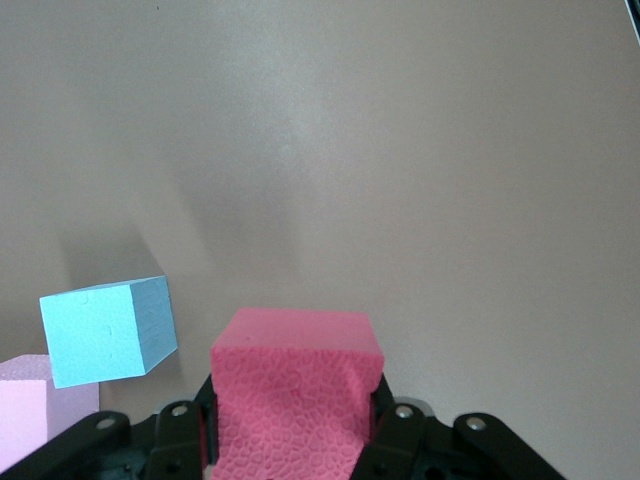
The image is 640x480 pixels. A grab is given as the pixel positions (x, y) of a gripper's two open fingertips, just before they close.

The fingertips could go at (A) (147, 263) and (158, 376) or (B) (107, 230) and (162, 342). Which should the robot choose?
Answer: A

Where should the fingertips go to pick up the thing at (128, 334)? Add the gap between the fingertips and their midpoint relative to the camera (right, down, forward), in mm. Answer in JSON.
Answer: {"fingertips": [[99, 265], [142, 381]], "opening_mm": 88, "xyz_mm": [-144, 57, 275]}

